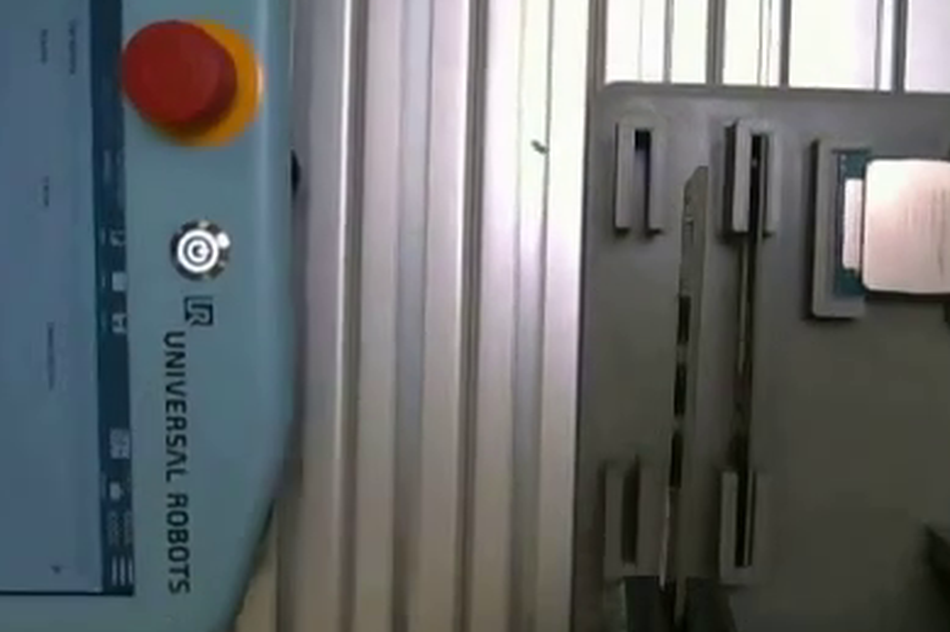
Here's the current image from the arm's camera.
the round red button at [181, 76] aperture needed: 0.029 metres
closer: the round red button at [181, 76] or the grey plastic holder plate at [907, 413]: the round red button
